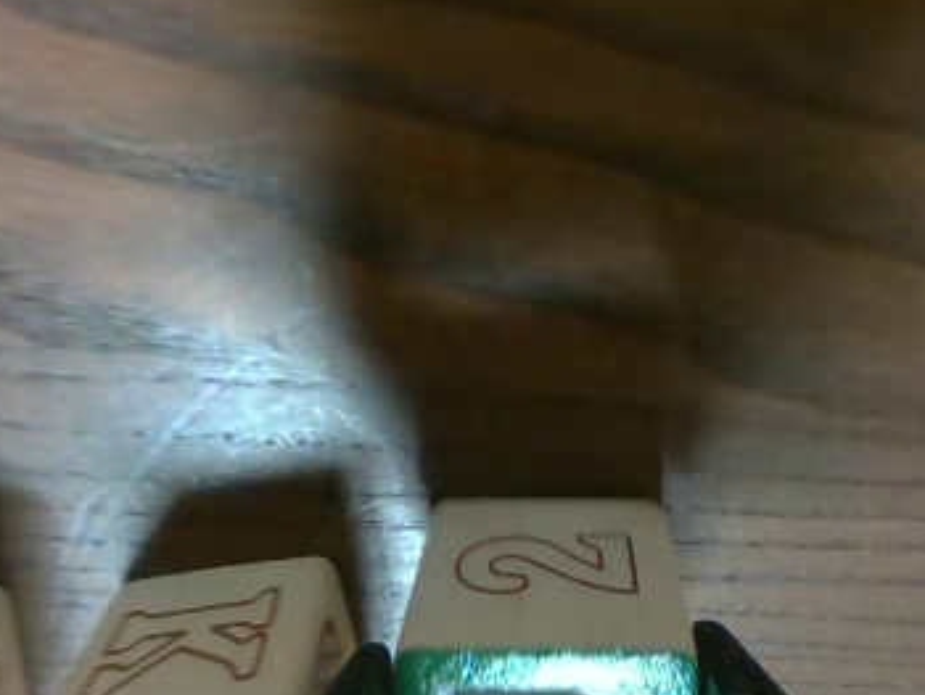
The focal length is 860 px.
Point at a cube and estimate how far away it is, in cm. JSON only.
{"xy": [545, 654], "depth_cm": 8.2}
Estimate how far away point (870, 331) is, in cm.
10.6
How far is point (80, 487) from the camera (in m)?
0.108
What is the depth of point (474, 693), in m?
0.083
